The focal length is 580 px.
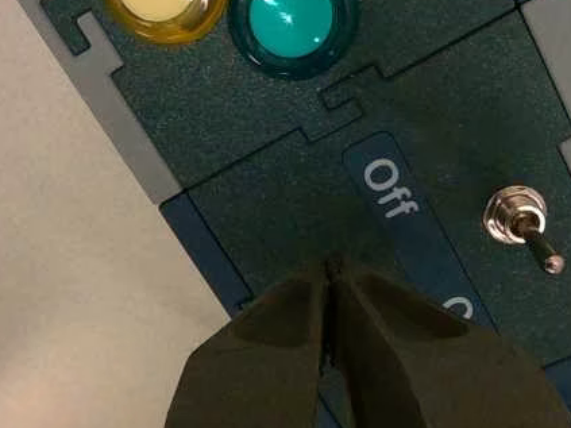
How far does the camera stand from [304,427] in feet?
0.23

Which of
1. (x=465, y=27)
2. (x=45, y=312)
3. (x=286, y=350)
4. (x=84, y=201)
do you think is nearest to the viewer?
(x=286, y=350)

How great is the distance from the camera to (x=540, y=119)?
147 millimetres

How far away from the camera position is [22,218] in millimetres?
262

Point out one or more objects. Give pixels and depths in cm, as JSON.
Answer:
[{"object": "top switch", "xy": [523, 222], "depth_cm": 15.0}]

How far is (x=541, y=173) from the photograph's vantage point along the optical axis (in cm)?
15.2

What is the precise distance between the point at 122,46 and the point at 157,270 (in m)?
0.14

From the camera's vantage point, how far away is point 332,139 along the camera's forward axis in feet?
0.50

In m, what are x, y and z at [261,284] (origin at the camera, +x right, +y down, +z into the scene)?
(-0.007, 0.020, 0.169)

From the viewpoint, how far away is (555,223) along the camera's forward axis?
0.513 ft

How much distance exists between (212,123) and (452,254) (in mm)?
76

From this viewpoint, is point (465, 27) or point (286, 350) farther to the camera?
point (465, 27)

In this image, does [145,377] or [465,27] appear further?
[145,377]

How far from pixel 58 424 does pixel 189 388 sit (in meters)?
0.27

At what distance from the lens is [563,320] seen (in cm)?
16.6

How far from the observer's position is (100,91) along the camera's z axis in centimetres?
15.2

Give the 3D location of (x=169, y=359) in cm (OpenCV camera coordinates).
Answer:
(-5.6, 7.1, 28.5)
